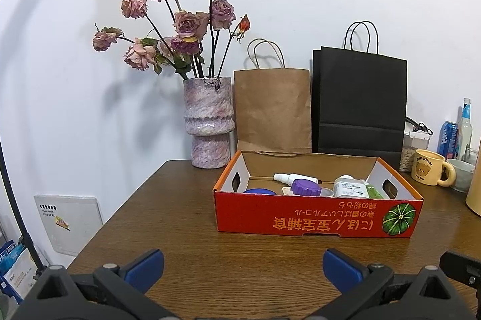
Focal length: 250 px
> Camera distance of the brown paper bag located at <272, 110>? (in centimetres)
It's 63.4 centimetres away.
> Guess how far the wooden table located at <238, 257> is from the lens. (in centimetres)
Roughly 33.1 centimetres from the viewpoint.
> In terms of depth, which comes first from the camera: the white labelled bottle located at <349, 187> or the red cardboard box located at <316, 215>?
Looks like the red cardboard box.
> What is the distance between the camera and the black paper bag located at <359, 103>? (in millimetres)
I'd estimate 561 millimetres.
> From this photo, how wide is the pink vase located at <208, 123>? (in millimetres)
Best guess: 125 millimetres.
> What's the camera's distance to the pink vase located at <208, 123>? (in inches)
Roughly 23.5 inches from the viewpoint.
